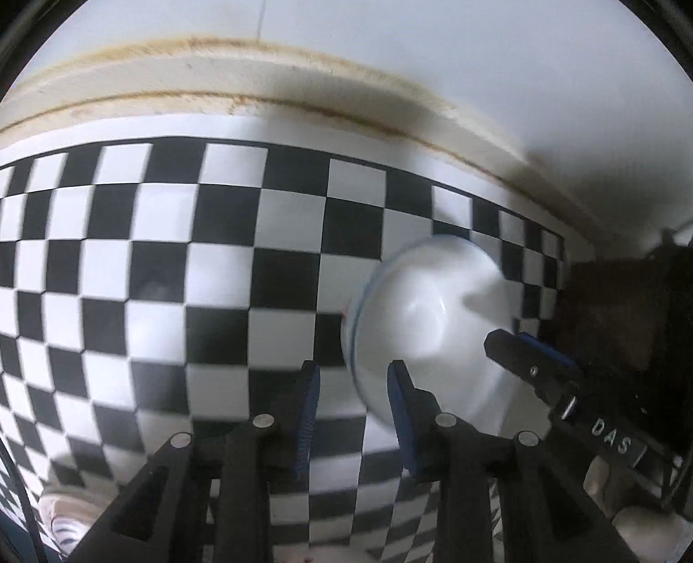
1. So how far away from us is the surface at <398, 80> in this picture (cm)?
around 16.3 cm
2. For this photo, is the surface at <288, 76> or the surface at <440, 181> closer to the camera?
the surface at <288, 76>
3. Could you check which is nearer to the camera, the surface at <406, 207> or the surface at <182, 204>?
the surface at <182, 204>
4. What's the camera depth reading for the surface at <168, 122> (cm)?
around 14.7 cm
